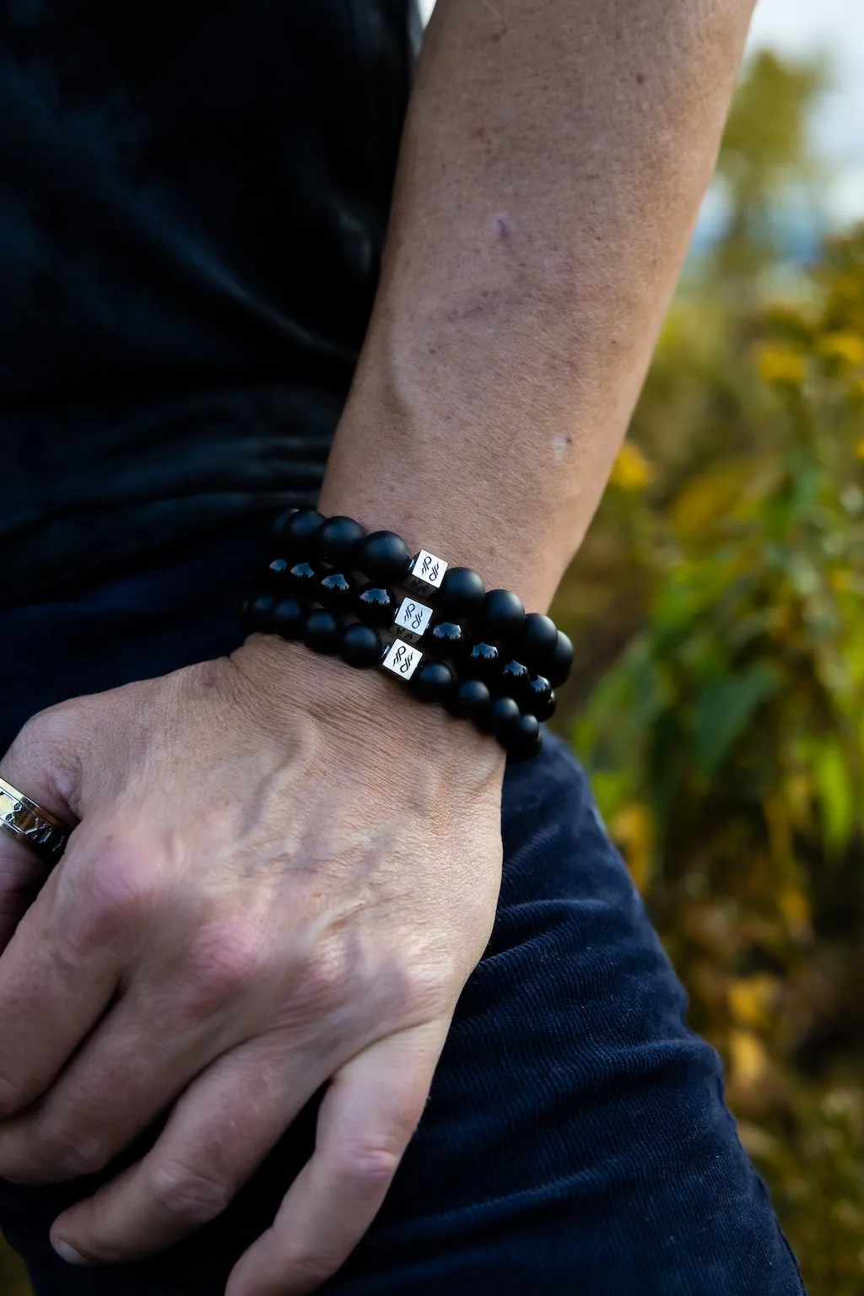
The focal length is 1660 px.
Quick question, how long is the black beaded bracelet near <415, 623>, in m? 0.075 m
which is deeper the green leaf near <728, 712> or the black beaded bracelet near <415, 623> The green leaf
